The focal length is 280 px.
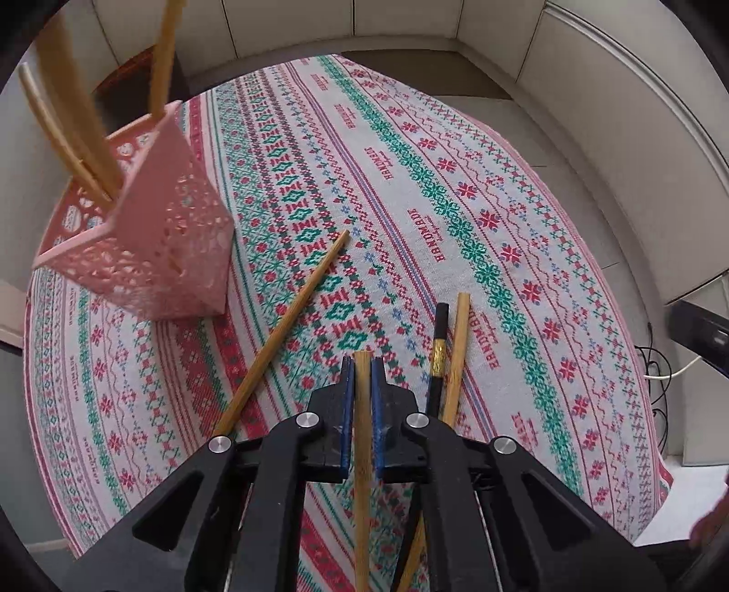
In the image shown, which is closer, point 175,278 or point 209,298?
point 175,278

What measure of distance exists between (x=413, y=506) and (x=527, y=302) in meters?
0.14

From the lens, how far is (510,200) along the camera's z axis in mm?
183

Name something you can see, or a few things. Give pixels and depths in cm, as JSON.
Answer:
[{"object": "black chopstick", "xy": [438, 351], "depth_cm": 14.3}, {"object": "patterned tablecloth", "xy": [433, 205], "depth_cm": 17.9}, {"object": "pink lattice holder", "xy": [155, 246], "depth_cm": 8.7}, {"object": "bamboo chopstick", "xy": [363, 437], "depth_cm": 12.1}]

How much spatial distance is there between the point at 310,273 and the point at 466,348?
0.328 ft

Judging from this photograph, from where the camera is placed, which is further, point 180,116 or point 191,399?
point 180,116

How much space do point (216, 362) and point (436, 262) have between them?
144mm

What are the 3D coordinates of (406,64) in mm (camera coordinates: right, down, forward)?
(140, -783, 696)

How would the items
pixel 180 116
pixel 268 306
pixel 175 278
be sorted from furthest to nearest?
pixel 180 116
pixel 268 306
pixel 175 278

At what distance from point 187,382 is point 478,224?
21.3 centimetres

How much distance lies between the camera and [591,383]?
0.454 feet

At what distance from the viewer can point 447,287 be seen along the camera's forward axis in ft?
0.53

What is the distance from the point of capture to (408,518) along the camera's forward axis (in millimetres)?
115

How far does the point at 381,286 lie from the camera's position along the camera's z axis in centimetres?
16.1

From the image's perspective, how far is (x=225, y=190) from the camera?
18.5 cm

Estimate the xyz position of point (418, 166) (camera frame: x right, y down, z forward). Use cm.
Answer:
(4.0, -9.8, 19.2)

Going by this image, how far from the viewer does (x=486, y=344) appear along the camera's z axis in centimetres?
14.9

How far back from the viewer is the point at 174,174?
9.4 cm
